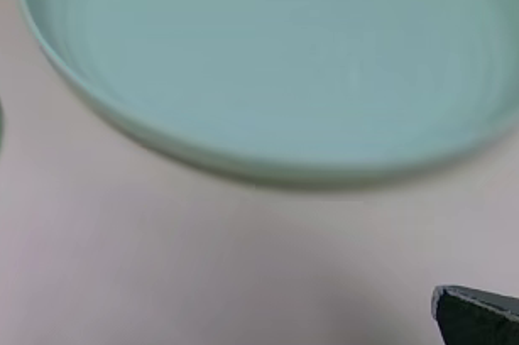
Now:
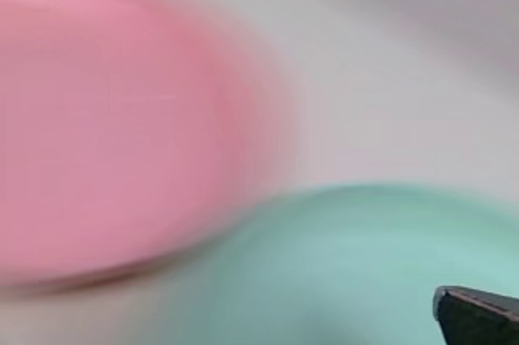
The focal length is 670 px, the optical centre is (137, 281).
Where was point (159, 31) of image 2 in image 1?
out of view
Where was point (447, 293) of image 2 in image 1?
on the gripper
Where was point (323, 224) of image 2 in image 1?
out of view
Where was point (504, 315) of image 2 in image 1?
on the gripper
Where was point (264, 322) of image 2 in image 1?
out of view
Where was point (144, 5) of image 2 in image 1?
out of view
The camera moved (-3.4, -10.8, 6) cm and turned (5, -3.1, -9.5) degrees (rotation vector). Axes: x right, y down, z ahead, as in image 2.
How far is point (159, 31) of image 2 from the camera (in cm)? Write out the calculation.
Match in image 1: out of view, so can't triangulate
Estimated depth ~ 32.6 cm
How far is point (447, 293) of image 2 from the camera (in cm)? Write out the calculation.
Match in image 1: it moves with the camera, so can't triangulate
Estimated depth ~ 9.9 cm
